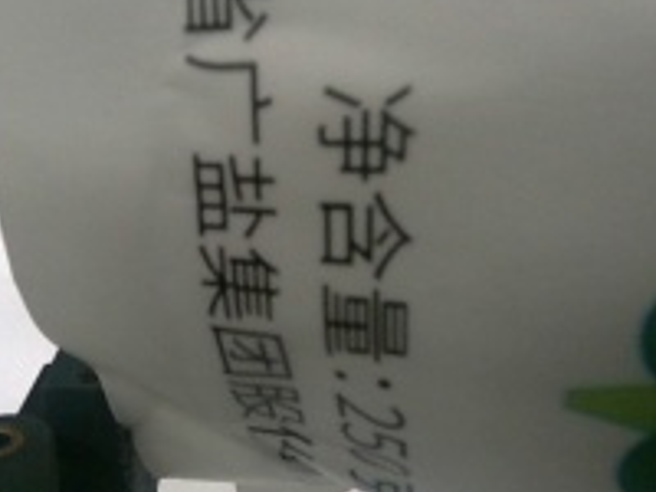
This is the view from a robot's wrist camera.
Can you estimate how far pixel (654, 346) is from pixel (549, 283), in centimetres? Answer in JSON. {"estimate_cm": 0.8}
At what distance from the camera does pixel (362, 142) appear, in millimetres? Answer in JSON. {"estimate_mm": 50}
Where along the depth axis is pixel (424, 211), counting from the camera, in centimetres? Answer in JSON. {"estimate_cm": 5.0}
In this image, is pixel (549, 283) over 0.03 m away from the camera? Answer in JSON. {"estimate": true}
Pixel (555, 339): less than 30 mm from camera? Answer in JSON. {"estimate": false}
